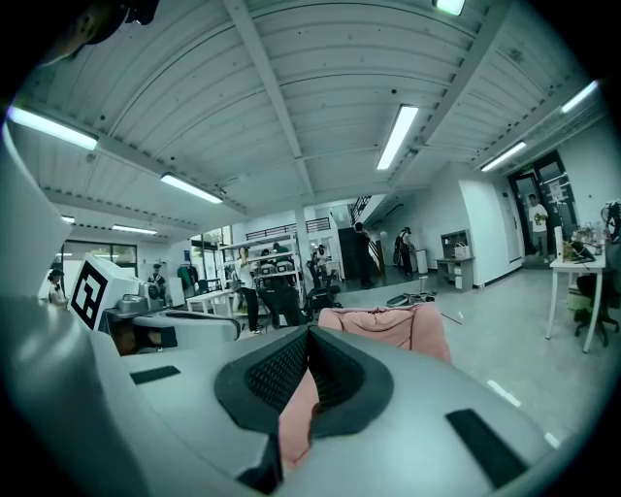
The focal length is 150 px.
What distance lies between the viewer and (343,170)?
8.728 ft

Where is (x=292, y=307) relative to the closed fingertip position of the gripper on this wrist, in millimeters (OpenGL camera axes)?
(-206, -588, -1588)

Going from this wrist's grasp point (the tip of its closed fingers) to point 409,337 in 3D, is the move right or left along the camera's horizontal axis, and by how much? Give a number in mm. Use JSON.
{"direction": "right", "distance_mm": 496}

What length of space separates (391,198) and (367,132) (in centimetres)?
312.5

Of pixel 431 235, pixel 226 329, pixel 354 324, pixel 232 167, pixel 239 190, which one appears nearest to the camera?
pixel 226 329

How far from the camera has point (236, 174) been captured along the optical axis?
2.235 metres

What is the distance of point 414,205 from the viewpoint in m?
3.827

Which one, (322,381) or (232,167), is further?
(232,167)

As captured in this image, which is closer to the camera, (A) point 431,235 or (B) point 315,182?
(B) point 315,182

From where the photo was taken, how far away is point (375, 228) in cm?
523.9

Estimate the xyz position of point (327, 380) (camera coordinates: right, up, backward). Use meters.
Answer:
(0.012, -0.085, -0.080)

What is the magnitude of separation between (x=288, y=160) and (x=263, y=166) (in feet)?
1.508

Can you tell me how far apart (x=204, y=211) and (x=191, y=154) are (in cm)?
190.2

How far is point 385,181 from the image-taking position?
321.8cm

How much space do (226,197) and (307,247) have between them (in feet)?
7.127

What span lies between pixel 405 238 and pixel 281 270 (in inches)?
150.65

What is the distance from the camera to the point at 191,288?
4.406 metres

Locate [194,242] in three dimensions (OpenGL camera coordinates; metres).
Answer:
(-4.571, 0.467, -4.891)

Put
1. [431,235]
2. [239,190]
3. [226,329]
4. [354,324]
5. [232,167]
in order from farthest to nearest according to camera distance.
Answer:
1. [431,235]
2. [239,190]
3. [232,167]
4. [354,324]
5. [226,329]

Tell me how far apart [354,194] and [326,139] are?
177.5 cm

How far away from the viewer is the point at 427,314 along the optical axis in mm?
553

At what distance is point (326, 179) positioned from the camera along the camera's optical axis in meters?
2.910

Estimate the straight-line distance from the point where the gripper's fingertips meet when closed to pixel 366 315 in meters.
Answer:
0.750

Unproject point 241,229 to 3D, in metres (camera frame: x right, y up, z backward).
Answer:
(-2.348, 0.828, -4.660)

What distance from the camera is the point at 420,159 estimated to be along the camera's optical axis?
2.222m

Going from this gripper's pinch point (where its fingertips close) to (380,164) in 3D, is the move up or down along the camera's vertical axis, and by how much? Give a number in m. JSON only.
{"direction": "up", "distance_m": 1.422}

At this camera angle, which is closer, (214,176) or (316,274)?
(214,176)
